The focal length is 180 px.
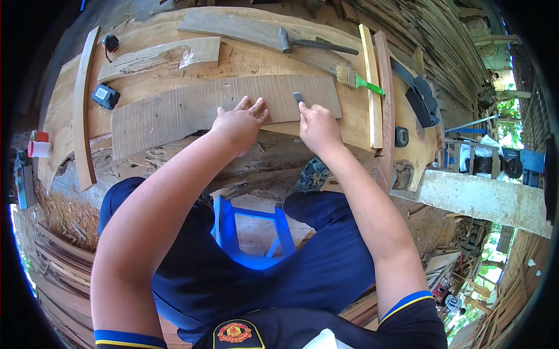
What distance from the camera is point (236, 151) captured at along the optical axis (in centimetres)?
25.3

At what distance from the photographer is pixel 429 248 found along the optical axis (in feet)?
5.97

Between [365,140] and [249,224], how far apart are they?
0.71m

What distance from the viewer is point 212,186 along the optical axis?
2.064 ft

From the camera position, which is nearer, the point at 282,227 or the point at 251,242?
the point at 282,227

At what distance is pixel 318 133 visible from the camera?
1.092ft

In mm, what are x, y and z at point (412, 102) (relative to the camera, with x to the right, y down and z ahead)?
(579, -347, 589)

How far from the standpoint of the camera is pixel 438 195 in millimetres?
581

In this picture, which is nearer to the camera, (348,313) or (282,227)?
(282,227)

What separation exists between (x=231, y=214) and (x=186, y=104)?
50.0 cm

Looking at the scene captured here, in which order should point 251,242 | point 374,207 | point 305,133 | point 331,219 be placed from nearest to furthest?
point 374,207 → point 305,133 → point 331,219 → point 251,242

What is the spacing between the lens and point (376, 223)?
0.28m

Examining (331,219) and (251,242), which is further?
(251,242)

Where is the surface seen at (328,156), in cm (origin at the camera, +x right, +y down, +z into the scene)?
(8.7, -4.5, 33.3)

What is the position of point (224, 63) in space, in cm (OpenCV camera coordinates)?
(-14.6, -29.2, 36.0)

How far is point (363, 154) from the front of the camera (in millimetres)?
828

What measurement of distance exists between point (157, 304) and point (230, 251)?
0.33m

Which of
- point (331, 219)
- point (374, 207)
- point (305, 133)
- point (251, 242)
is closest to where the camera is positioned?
point (374, 207)

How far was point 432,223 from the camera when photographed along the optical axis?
1.79 m

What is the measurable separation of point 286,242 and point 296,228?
0.34m

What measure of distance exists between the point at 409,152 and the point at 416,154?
0.06 m

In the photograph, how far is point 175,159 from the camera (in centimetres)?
19.3

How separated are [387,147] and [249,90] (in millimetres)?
438
